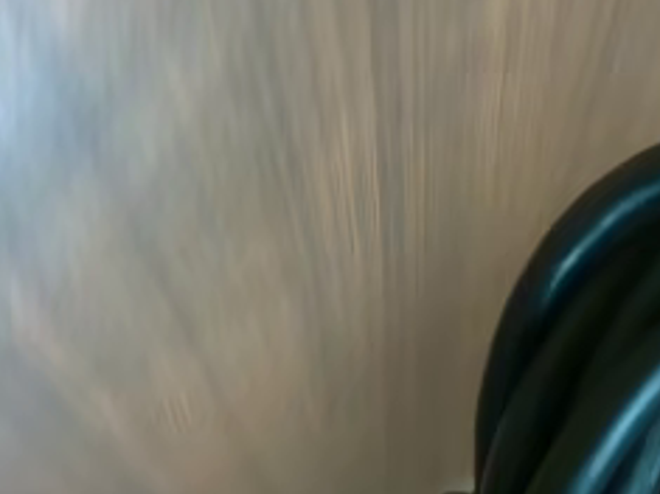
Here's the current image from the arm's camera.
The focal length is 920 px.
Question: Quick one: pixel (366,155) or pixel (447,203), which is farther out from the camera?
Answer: Pixel (447,203)

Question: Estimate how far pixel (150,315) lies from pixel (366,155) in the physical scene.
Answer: 4.2 inches

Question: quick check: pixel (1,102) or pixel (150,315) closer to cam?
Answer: Pixel (1,102)

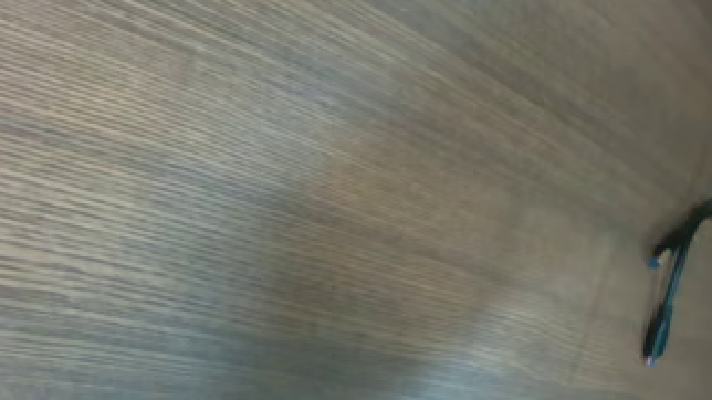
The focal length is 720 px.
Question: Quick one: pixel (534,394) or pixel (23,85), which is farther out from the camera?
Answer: Pixel (534,394)

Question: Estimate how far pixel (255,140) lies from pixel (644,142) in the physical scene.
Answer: 11.4 inches

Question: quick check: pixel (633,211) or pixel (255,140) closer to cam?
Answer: Pixel (255,140)

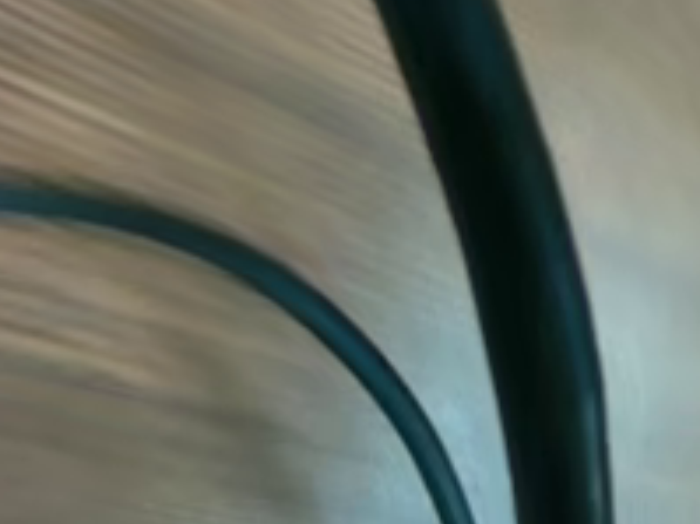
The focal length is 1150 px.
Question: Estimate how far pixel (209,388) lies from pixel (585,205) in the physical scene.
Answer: 3.3 inches

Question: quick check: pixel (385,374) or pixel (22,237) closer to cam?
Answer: Pixel (22,237)

